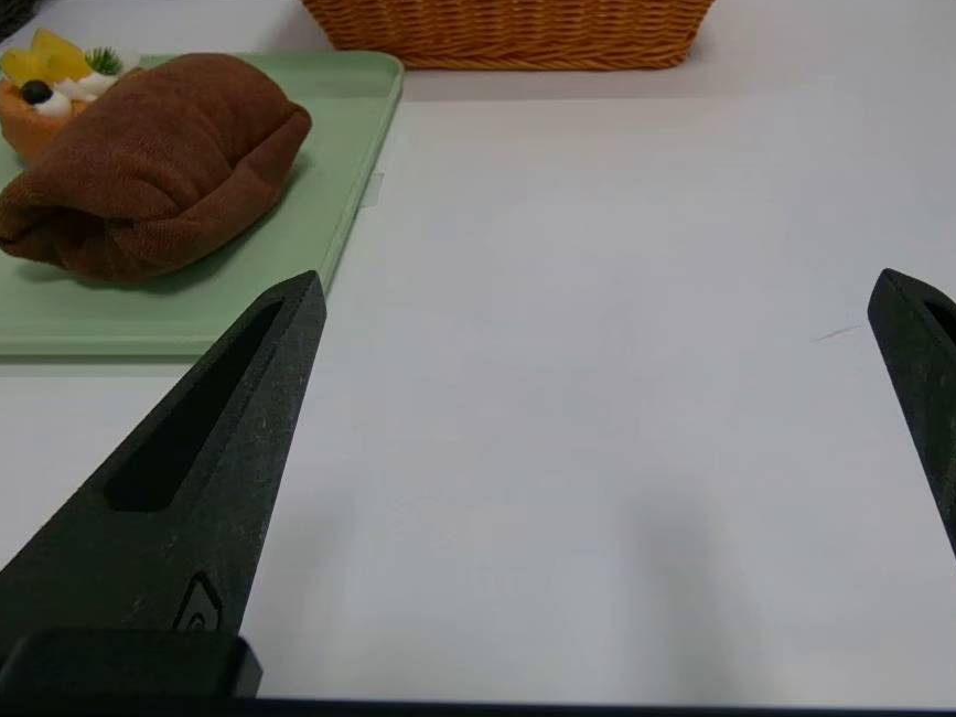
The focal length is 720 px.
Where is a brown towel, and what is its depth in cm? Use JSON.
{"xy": [157, 178], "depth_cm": 26.0}
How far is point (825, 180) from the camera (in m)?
0.346
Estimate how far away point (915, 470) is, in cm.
21.8
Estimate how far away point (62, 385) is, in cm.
25.4
